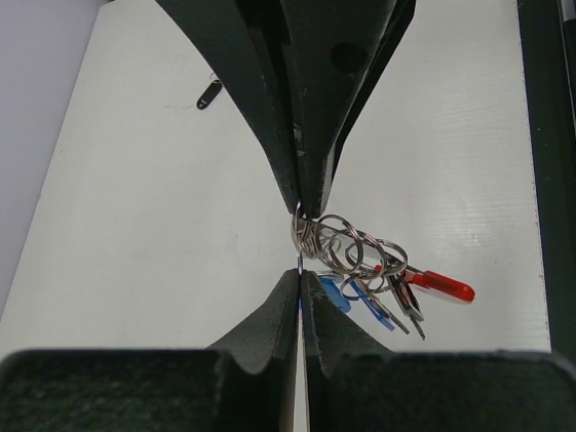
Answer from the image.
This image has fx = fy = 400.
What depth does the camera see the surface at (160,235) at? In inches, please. 20.1in
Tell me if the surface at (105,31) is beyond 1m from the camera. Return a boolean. False
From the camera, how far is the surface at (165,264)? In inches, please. 19.2in
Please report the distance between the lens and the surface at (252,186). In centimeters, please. 47.2cm
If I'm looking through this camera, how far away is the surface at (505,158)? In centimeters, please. 35.3cm
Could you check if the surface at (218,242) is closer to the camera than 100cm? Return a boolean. True
